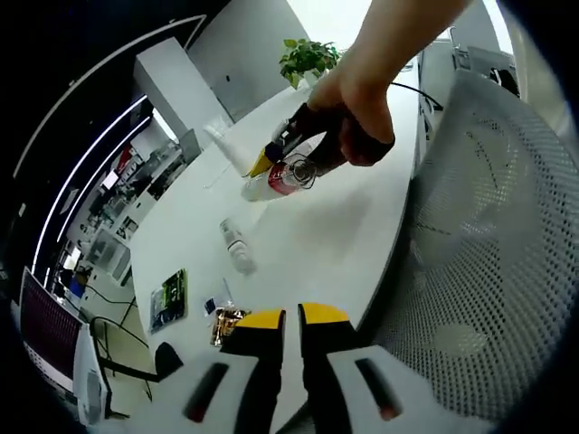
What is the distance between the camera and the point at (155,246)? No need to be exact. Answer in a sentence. That's 21 inches.
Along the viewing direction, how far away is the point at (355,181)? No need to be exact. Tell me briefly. Somewhere near 12 inches.
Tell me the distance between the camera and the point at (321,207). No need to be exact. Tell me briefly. About 12 inches from the camera.
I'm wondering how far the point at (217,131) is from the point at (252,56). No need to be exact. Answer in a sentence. They're about 121 inches apart.
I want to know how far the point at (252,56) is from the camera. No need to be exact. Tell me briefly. Maybe 87 inches.
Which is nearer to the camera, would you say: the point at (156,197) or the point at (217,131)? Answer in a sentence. That's the point at (217,131).
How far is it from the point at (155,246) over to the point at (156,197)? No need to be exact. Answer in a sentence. I get 76 inches.
